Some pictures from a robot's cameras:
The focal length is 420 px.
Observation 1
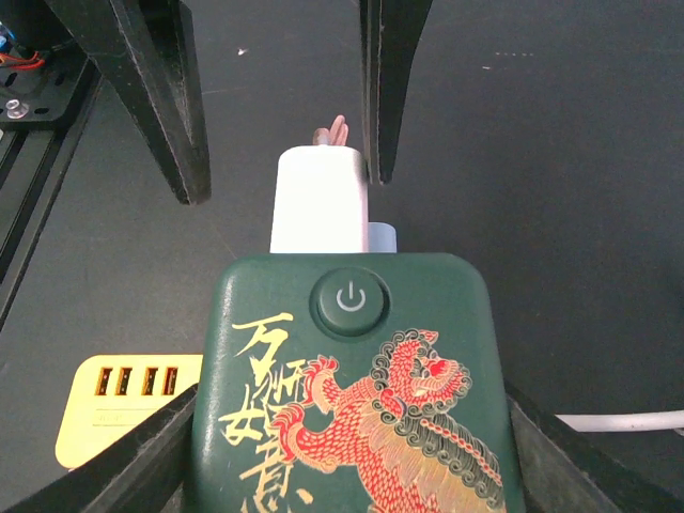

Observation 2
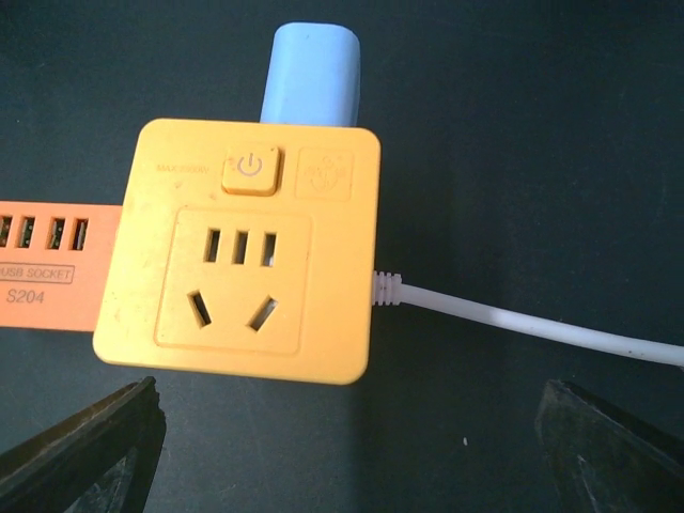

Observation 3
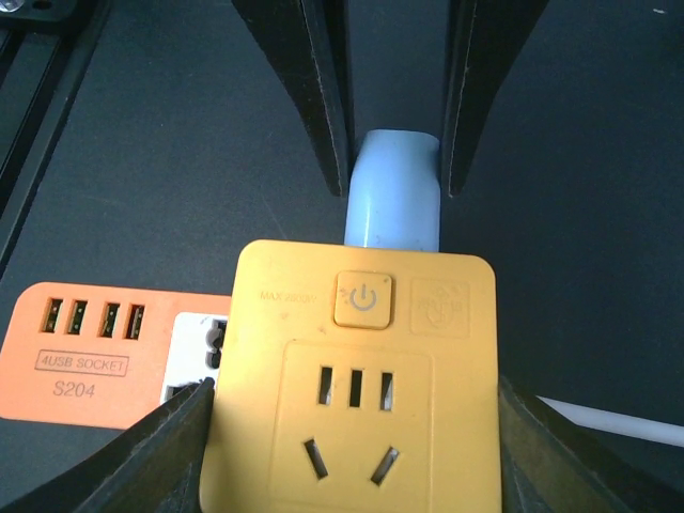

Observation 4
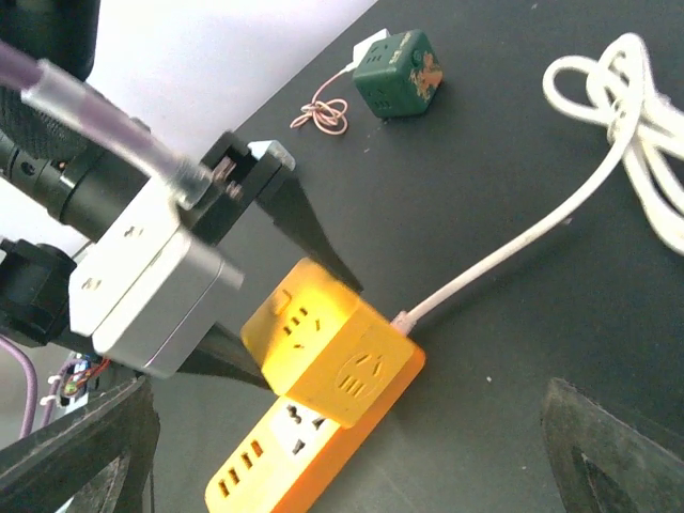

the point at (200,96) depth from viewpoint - 65.8 cm
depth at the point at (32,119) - 16.2 cm
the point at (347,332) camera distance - 20.2 cm
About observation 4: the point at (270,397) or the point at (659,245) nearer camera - The point at (659,245)
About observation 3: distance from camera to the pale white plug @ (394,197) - 11.4 cm
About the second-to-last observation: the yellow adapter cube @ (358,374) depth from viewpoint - 8.8 cm
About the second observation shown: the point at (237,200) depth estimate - 9.6 cm
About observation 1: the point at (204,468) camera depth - 6.6 cm
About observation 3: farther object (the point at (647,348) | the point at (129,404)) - The point at (647,348)
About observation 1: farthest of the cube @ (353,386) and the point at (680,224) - The point at (680,224)
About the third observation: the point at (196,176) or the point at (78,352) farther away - The point at (196,176)
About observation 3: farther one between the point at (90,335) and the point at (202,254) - The point at (202,254)
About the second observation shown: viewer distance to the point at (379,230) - 18.5 cm
